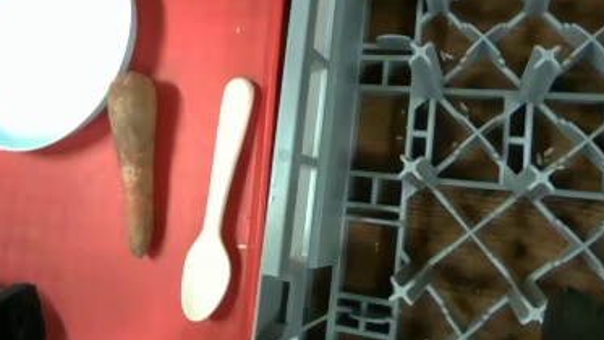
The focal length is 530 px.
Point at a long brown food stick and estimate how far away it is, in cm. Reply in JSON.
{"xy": [130, 94], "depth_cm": 35.5}
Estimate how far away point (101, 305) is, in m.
0.368
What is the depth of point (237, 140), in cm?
34.6
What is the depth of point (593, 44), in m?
0.273
